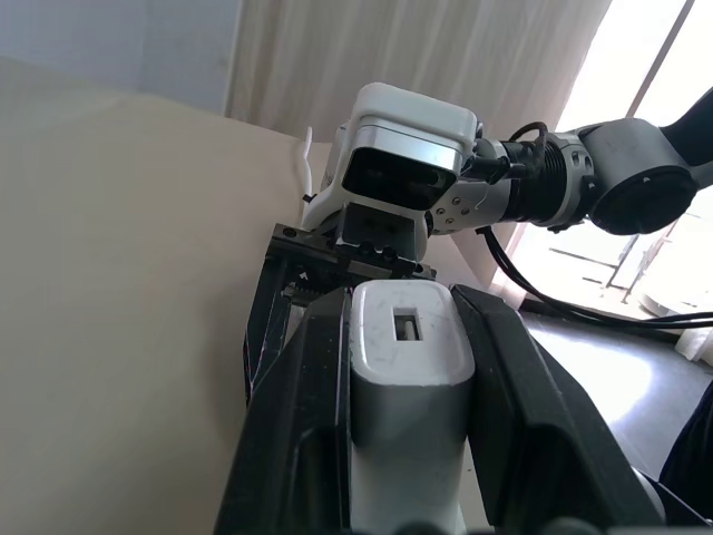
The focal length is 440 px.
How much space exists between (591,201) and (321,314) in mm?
257

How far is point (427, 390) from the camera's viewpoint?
0.237 ft

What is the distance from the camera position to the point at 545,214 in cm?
29.4

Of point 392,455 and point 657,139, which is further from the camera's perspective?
point 657,139

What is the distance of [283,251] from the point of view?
185 mm

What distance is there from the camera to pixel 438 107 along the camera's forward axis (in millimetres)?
158

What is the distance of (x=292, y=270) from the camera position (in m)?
0.188

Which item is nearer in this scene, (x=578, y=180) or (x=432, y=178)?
(x=432, y=178)

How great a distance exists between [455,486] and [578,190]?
24.6 centimetres

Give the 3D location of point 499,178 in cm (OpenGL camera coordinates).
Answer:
(9.0, 5.6, -27.4)

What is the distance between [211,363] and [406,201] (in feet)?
0.366

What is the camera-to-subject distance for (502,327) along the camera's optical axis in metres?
0.076

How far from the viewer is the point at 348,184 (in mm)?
186

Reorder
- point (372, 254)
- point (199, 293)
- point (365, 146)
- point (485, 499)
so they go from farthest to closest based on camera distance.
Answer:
point (199, 293), point (372, 254), point (365, 146), point (485, 499)

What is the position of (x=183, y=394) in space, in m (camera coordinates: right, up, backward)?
(-0.068, -0.050, -0.174)

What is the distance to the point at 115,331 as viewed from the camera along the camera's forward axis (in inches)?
7.65

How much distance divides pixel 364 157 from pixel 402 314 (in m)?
0.087

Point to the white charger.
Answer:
(406,367)
